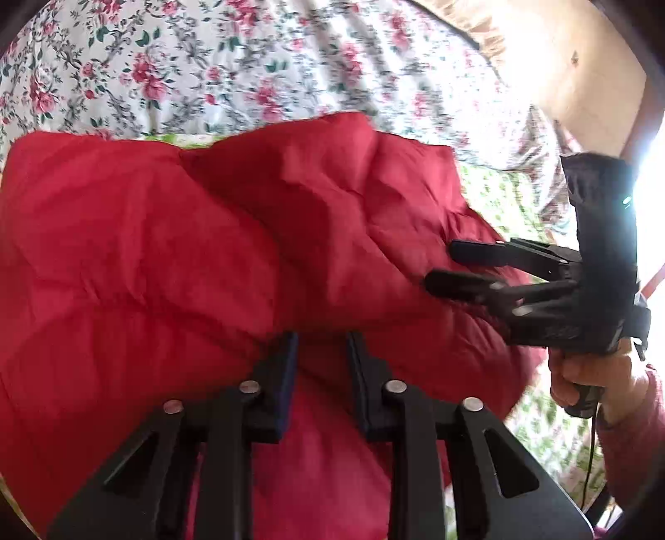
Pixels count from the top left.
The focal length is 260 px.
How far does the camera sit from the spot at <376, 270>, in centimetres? Close to 13.3cm.
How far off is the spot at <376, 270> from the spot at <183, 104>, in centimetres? roughly 26.9cm
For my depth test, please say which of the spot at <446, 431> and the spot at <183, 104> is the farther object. The spot at <183, 104> is deeper.
